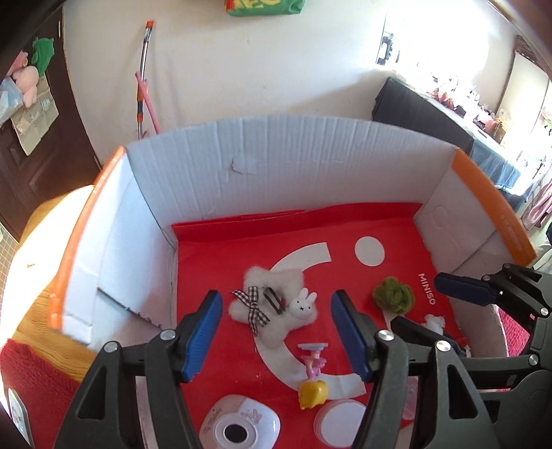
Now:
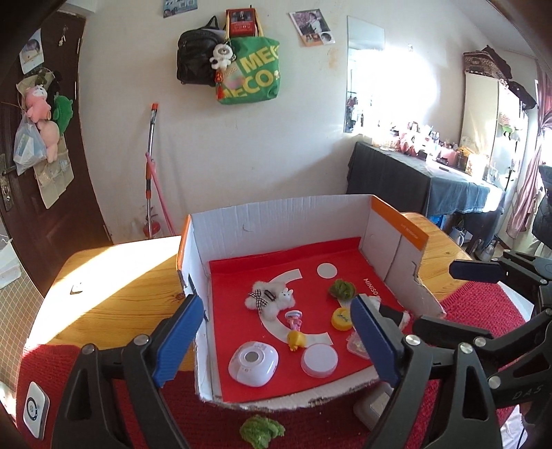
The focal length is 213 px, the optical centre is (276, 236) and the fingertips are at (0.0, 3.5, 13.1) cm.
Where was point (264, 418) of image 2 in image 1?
out of view
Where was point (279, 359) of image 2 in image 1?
[281, 426]
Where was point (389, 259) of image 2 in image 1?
[462, 254]
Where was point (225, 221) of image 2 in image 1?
[195, 154]
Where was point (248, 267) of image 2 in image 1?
[242, 234]
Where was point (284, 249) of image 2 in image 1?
[307, 207]
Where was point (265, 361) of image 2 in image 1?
[258, 443]
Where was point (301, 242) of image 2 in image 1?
[337, 198]
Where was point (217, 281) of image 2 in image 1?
[188, 255]
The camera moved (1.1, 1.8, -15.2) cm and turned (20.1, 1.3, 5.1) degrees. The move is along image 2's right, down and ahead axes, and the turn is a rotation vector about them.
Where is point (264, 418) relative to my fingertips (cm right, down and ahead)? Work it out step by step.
In image 1: out of view, so can't triangulate
Depth by eye ~ 14.7 cm
Right of the camera ~ -1.1 cm
Down from the camera ~ 17.3 cm
Offset = (right, down, depth) - fingertips = (-1.1, 17.3, 14.7) - (0.0, 3.5, 13.1) = (-1.1, 13.8, 1.6) cm
Between the fingers? no
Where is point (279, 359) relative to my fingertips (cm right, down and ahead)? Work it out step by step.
In image 1: (281, 426)
Lens distortion: too large to triangulate
Depth by eye ~ 21.0 cm
Right of the camera ~ 0.4 cm
Down from the camera ~ 13.8 cm
Offset = (right, down, depth) - fingertips = (0.4, 13.8, 21.0) - (0.0, 3.5, 13.1) = (0.4, 10.3, 7.9) cm
Between the fingers? no
